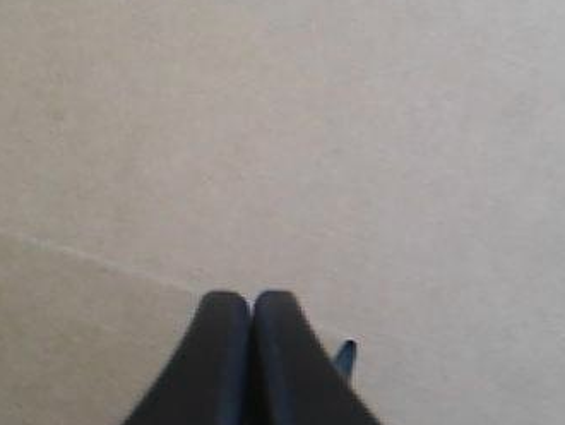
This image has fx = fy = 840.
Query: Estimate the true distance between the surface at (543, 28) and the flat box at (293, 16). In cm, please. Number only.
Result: 7.6
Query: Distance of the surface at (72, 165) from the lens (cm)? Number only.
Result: 25.6
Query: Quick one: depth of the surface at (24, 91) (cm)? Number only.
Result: 26.1
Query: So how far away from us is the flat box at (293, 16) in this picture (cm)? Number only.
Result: 26.3
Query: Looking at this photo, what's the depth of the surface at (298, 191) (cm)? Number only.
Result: 25.2
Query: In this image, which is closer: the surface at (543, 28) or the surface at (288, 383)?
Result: surface at (288, 383)
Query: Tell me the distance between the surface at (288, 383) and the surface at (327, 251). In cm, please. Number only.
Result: 15.5
